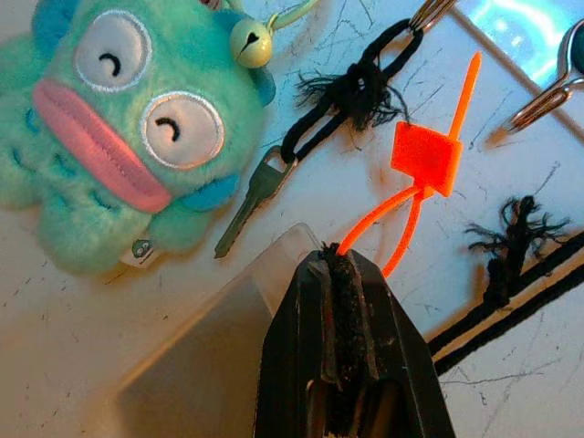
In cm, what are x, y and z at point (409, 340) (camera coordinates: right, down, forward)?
(2.3, 2.5, 7.2)

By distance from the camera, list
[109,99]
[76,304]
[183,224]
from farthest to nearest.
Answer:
[76,304], [183,224], [109,99]

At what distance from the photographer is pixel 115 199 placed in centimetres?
11.1

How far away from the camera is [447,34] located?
11.8 cm

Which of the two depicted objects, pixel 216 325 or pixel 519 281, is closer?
pixel 519 281

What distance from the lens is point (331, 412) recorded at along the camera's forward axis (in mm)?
66

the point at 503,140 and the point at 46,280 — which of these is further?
the point at 46,280

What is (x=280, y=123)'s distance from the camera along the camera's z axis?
0.131m

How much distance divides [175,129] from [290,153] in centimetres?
4.0

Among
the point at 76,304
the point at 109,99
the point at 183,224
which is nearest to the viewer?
the point at 109,99

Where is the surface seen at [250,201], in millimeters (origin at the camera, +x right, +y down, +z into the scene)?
(-15, -5, 131)

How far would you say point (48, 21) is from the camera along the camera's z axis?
0.113m

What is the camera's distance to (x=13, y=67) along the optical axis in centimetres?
11.4

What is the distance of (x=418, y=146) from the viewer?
0.104 m

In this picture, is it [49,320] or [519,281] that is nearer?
[519,281]

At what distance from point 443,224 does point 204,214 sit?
3.13 inches

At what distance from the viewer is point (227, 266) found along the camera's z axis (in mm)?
137

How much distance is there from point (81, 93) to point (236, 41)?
46 mm

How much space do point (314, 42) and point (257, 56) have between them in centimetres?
3.4

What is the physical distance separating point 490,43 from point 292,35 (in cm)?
6.4

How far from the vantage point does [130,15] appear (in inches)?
4.03

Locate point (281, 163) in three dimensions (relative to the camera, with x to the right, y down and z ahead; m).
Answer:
(-0.004, -0.018, 0.130)

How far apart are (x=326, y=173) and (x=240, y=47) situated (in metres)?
0.049
